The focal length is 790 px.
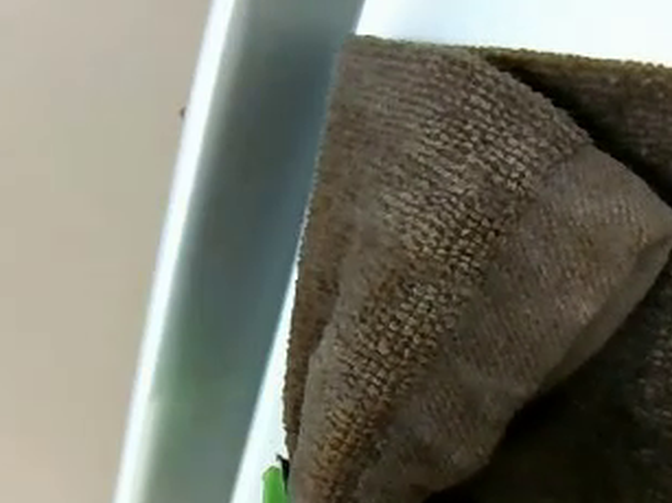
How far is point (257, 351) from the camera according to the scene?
0.559 feet

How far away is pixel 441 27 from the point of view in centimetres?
14.5

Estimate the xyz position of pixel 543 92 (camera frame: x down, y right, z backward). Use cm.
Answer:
(-2.5, 3.3, -12.2)

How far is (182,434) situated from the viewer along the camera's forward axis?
0.559 ft

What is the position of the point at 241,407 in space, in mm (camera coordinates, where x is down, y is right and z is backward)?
(35, -21, -175)

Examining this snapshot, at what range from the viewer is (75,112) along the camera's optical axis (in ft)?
0.670

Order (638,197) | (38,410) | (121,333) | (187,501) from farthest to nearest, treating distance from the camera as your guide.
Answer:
(38,410), (121,333), (187,501), (638,197)

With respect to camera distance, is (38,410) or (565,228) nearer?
(565,228)

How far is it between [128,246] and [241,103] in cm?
6.8

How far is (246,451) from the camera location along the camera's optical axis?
0.180 metres

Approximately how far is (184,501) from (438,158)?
0.110 m

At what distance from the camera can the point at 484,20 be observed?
14.0 cm

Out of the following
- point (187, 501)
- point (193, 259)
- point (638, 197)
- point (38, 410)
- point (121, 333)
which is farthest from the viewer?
point (38, 410)

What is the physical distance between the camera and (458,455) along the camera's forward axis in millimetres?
113

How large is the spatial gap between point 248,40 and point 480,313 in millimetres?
68

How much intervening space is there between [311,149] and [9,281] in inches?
4.77

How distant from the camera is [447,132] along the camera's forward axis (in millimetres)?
112

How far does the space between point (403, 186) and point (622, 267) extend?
0.108 feet

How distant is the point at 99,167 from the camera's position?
20.2 cm

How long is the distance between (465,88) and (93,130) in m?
0.121

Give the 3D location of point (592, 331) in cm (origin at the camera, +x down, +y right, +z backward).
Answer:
(1.1, 3.7, -11.2)

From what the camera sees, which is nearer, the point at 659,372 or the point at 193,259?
the point at 659,372

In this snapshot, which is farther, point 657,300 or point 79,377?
point 79,377
